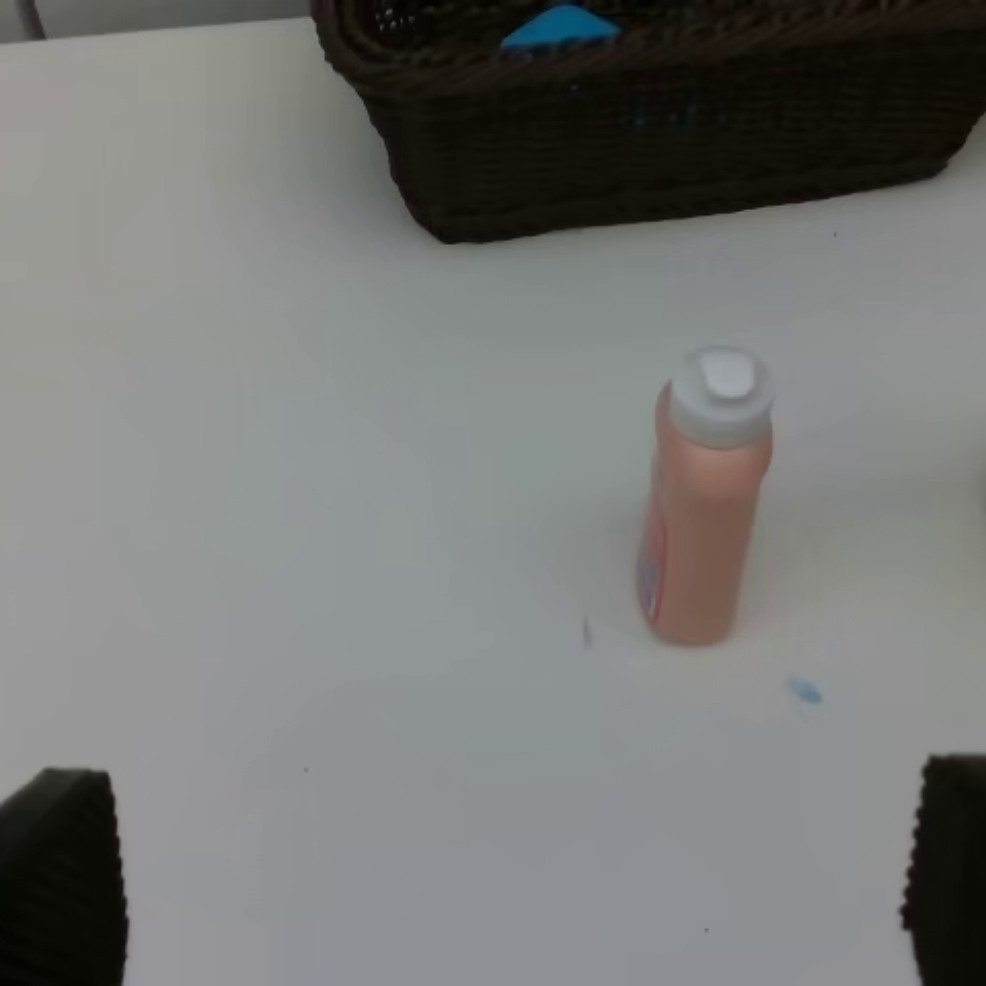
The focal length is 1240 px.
> To retreat from the pink bottle at <715, 411>, should a gripper at the image's centre head right or left in the picture? Return JSON.
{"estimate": "left"}
> Suppose the photo fades out column by column, beginning on the left. Is the pink bottle at <715, 411> gone before the middle of the picture? Return JSON.
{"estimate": "no"}
